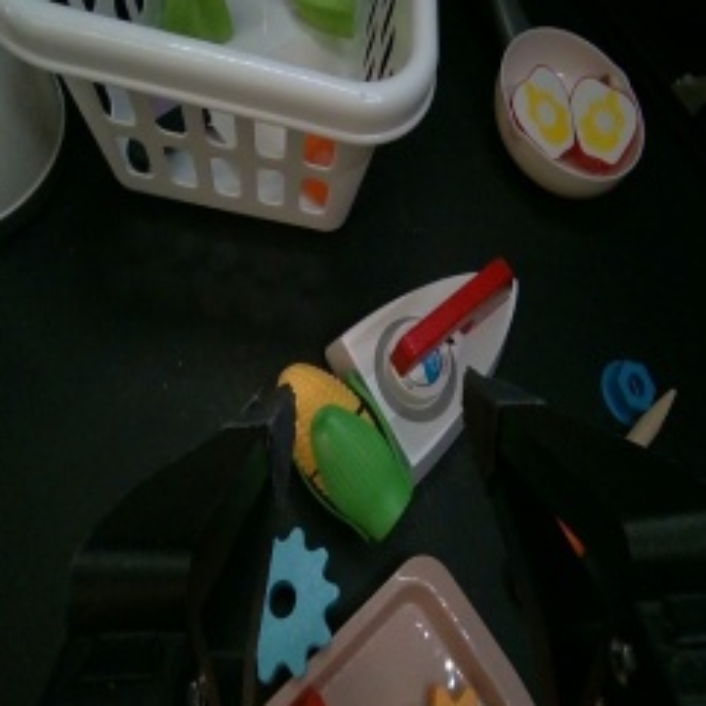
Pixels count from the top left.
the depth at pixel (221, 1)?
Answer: Around 33.6 centimeters
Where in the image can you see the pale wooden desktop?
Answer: Not in view
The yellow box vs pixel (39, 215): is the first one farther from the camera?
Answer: Not in the image
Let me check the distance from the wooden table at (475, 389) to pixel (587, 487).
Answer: Not in frame
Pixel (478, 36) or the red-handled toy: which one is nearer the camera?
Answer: The red-handled toy
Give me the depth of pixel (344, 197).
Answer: Around 28.6 centimeters
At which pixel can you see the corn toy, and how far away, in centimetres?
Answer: (350, 461), 23.1 centimeters
